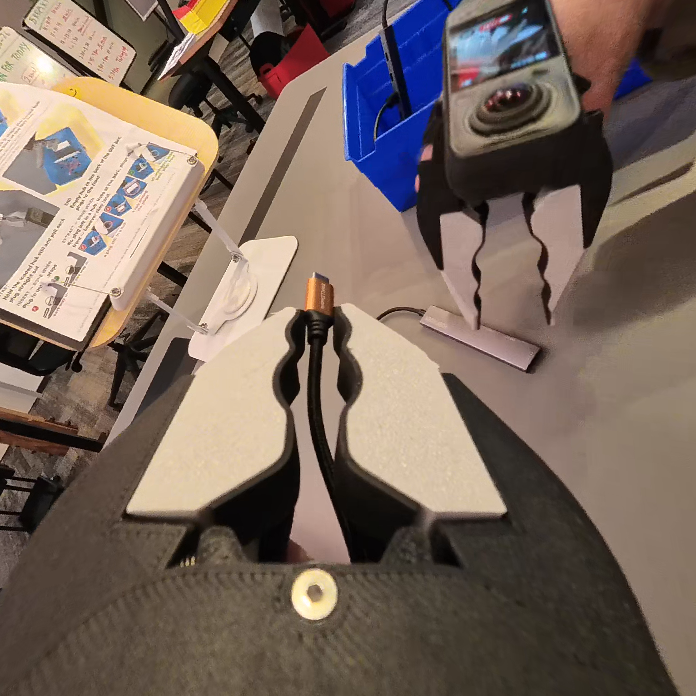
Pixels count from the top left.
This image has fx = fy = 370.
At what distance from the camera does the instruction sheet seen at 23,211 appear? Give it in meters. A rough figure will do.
0.40 metres
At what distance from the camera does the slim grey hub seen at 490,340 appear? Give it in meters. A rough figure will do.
0.32 metres
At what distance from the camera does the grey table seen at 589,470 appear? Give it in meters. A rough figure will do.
0.25 metres
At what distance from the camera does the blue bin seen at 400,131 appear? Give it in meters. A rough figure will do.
0.35 metres
